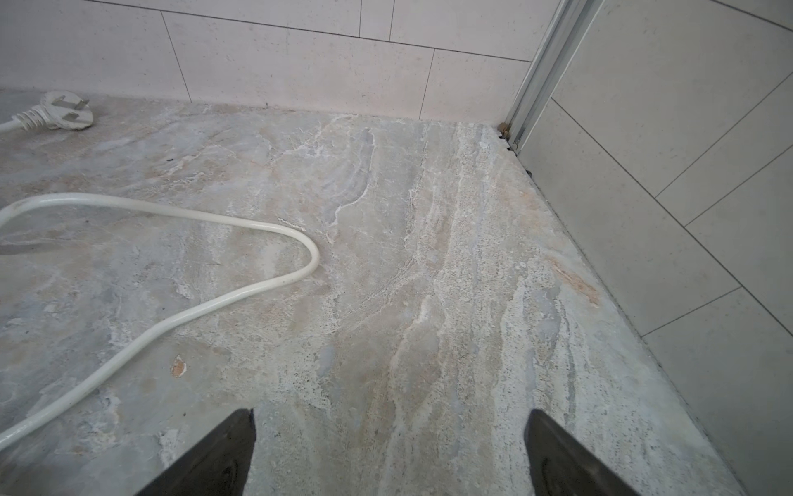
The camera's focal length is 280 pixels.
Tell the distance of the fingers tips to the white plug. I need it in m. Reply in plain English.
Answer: 0.434 m.
